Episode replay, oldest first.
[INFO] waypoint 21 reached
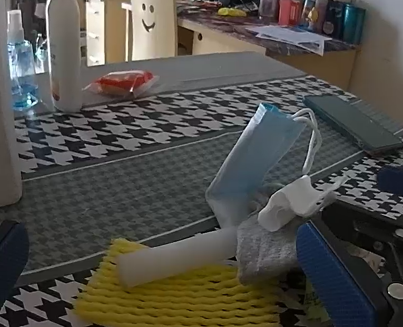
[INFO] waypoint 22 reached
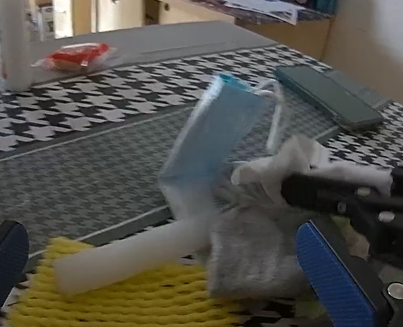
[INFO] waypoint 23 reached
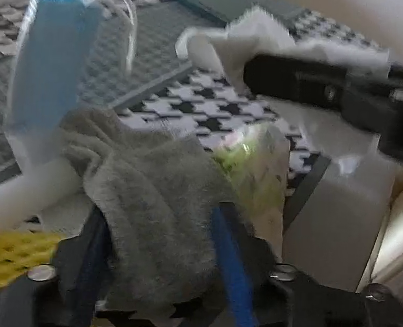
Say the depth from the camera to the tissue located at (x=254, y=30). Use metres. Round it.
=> 0.12 m
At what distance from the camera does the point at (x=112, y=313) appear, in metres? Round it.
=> 0.12 m
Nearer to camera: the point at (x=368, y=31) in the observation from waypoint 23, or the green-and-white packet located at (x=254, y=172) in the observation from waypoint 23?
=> The green-and-white packet located at (x=254, y=172) in the observation from waypoint 23
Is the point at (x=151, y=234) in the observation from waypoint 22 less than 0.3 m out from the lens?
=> Yes
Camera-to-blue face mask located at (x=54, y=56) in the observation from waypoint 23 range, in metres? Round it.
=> 0.14 m
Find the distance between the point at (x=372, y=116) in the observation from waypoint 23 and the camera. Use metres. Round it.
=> 0.09 m
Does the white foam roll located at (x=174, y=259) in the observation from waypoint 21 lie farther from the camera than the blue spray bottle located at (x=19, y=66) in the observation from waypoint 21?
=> No
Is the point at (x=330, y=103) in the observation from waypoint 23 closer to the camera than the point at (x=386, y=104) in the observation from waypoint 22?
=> Yes
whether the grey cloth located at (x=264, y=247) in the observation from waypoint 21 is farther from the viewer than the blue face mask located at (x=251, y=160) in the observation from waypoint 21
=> No
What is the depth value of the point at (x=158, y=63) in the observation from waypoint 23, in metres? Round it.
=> 0.25 m
